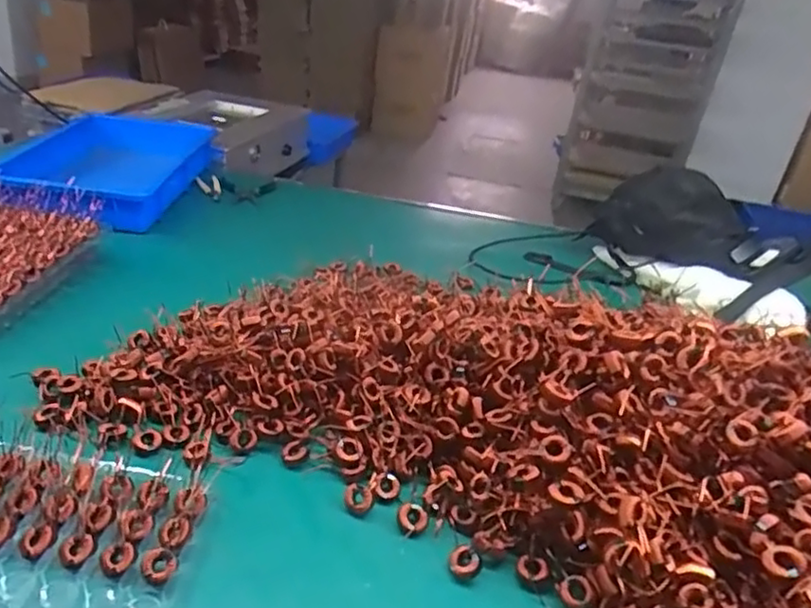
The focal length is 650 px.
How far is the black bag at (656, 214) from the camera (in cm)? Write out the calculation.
Edges: (600, 204), (746, 236)
Physical size ≈ 23.9 cm
Size in pixels = √((746 - 600)² + (236 - 204)²) = 149 px
Depth = focal length · physical size / size in pixels = 650 · 23.9 / 149 = 104.3 cm
